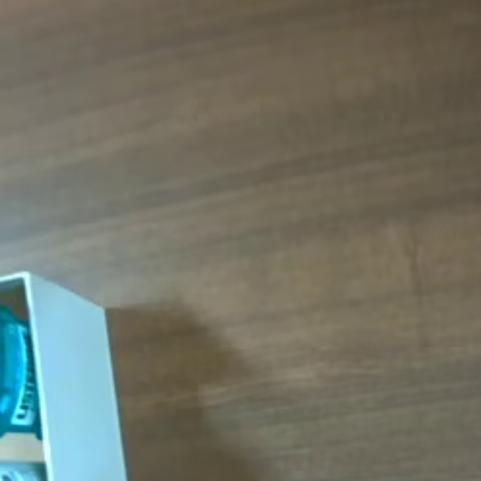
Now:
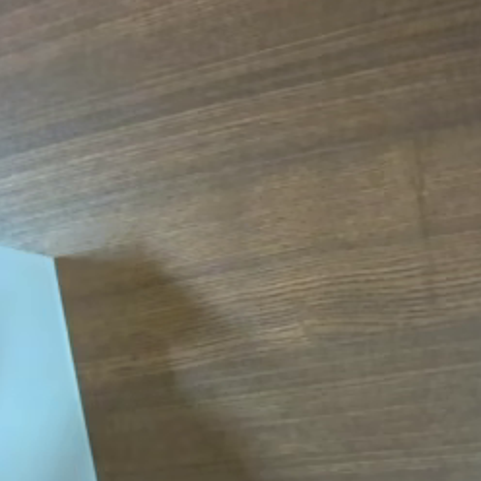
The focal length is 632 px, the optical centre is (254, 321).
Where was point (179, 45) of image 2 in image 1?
[218, 142]
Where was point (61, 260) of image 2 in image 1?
[110, 311]
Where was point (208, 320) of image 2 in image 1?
[234, 363]
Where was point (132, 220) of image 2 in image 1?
[173, 278]
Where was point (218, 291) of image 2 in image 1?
[243, 339]
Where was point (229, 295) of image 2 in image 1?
[253, 342]
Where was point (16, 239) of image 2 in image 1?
[74, 293]
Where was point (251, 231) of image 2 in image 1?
[272, 289]
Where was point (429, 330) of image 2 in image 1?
[423, 373]
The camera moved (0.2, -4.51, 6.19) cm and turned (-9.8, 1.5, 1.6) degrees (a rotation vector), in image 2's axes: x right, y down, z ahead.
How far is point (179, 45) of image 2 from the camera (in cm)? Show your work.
Same point in image 1: (218, 142)
Lens distortion: small
Without the rotation = (218, 142) rotated by (9.8, -1.5, -1.6) degrees = (191, 19)
Disparity in y = 19 - 45 = -26 px
Pixels from centre = 19 - 321 = -302 px
Depth = (focal length * move down - pixels from centre * move ahead) / disparity = (632 * (-4.51) - (-302) * 6.19) / (-26) = (-2850.32 - (-1869.38)) / (-26) = -980.94 / (-26) = 37.7 cm
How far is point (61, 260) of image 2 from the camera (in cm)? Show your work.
Same point in image 1: (110, 311)
Lens distortion: small
Without the rotation = (110, 311) rotated by (9.8, -1.5, -1.6) degrees = (88, 205)
Disparity in y = 205 - 260 = -55 px
Pixels from centre = 205 - 321 = -116 px
Depth = (focal length * move down - pixels from centre * move ahead) / disparity = (632 * (-4.51) - (-116) * 6.19) / (-55) = (-2850.32 - (-718.04)) / (-55) = -2132.28 / (-55) = 38.8 cm
